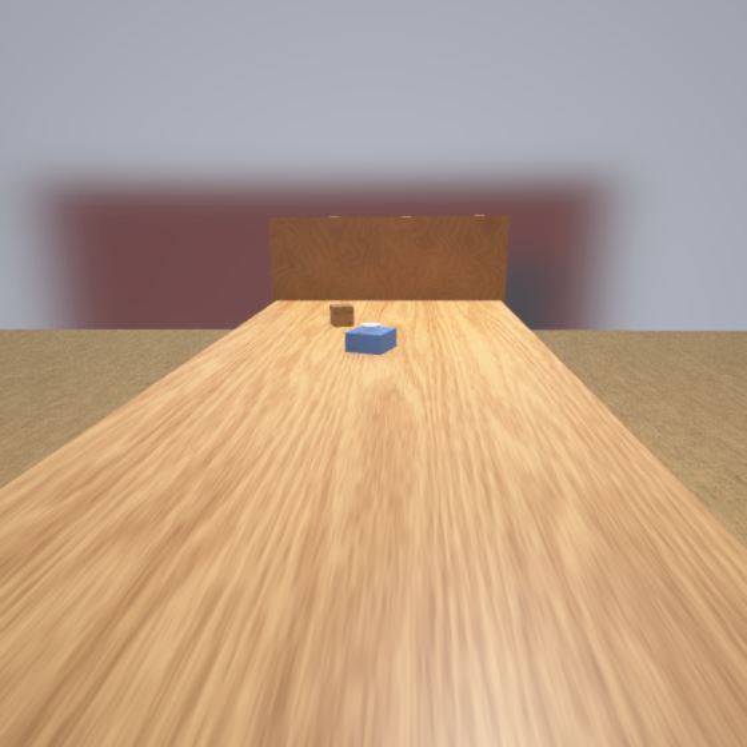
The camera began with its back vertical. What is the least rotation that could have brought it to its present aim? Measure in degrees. 15
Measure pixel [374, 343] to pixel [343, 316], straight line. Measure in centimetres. 22.2
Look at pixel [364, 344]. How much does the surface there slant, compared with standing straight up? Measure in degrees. 0
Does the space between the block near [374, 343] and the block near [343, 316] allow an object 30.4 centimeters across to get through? No.
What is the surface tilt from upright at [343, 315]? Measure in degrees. 0
